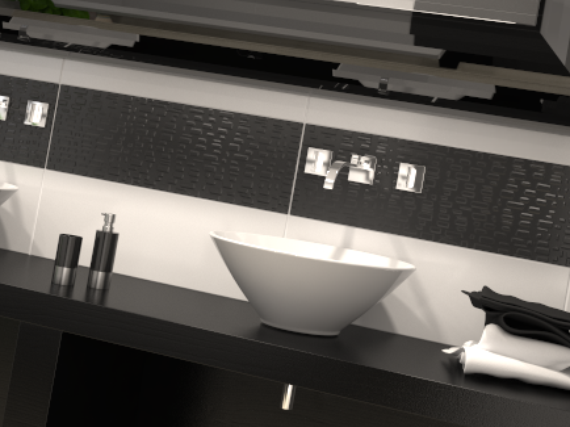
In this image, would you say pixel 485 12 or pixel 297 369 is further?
pixel 485 12

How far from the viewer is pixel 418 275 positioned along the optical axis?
3.33 metres

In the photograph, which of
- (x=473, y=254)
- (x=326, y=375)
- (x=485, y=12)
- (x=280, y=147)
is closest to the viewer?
(x=326, y=375)

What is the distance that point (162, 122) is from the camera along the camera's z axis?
12.0ft

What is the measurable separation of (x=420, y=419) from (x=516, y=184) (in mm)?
703

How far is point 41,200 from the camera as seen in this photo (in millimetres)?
3817

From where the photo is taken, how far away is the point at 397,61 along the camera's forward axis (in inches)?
123

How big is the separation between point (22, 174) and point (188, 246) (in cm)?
64

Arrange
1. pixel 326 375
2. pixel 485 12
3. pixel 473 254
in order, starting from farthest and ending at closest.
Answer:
pixel 473 254 → pixel 485 12 → pixel 326 375

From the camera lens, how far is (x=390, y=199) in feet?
11.1

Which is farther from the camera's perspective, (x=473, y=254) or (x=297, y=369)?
(x=473, y=254)

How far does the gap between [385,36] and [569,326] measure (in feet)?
3.05

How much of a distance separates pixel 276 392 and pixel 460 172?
2.65ft

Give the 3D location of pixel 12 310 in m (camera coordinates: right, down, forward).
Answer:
(-0.69, 0.25, 3.06)

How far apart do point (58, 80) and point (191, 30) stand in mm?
638

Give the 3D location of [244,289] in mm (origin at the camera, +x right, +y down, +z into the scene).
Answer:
(-101, 196, 3041)

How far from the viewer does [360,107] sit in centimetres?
341

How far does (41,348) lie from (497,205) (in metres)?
1.28

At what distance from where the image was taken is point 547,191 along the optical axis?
3.20m

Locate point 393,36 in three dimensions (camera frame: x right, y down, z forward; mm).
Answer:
(293, -479, 3120)

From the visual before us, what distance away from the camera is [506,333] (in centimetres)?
283

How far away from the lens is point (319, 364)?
2738 millimetres

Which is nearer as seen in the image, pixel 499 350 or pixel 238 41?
pixel 499 350
